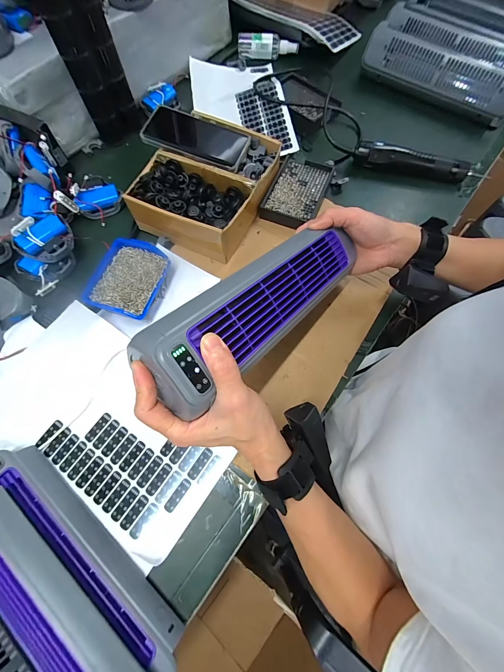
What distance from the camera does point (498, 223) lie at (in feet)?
1.941

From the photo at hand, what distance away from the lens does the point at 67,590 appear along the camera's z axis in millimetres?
283

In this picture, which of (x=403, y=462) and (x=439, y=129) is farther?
(x=439, y=129)

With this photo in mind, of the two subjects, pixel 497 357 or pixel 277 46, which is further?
pixel 277 46

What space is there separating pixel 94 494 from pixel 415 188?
0.688m

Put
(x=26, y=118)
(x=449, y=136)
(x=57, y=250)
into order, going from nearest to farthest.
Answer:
(x=57, y=250)
(x=26, y=118)
(x=449, y=136)

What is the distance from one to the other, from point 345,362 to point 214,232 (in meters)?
0.256

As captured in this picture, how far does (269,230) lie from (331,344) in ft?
0.720

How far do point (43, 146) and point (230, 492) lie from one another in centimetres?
59.4

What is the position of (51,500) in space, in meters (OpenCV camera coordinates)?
(-0.228, 0.187, 0.324)

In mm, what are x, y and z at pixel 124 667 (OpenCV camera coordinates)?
(-115, 302, 259)

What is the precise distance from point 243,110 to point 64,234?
42.3cm

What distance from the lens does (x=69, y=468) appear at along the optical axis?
0.348 metres

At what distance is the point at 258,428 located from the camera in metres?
0.236

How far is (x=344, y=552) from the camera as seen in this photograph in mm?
248

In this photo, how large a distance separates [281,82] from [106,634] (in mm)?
891

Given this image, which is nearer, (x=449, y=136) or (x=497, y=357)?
(x=497, y=357)

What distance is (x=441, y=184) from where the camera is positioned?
514 millimetres

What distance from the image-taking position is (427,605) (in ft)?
0.597

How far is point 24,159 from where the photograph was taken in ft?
1.493

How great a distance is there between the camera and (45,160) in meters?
0.475

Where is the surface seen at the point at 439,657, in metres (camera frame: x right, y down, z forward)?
(0.111, 0.189, 0.166)

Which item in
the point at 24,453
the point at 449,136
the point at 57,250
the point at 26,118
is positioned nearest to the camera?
the point at 24,453
